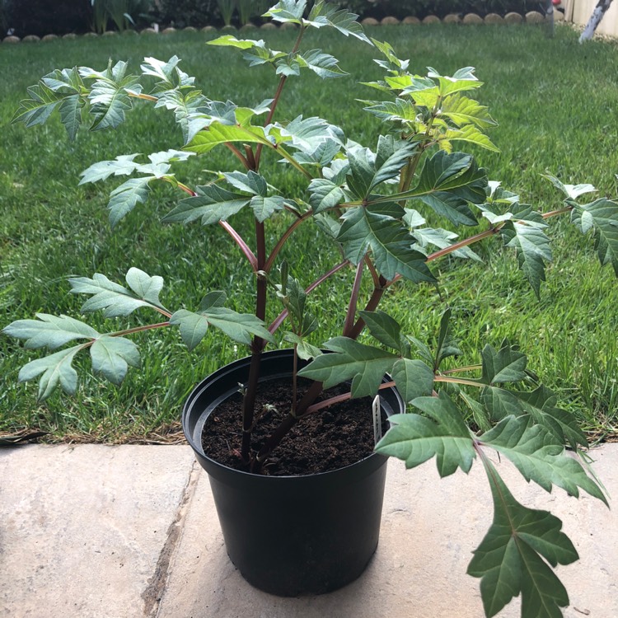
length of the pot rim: 22.1 centimeters
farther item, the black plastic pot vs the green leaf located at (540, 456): The black plastic pot
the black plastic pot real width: 22.6 centimeters
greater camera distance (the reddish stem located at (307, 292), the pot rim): The pot rim
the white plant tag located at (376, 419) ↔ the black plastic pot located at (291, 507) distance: 11.9 centimeters
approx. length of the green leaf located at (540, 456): 10.4 centimeters
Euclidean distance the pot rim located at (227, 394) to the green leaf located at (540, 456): 41.2 centimeters
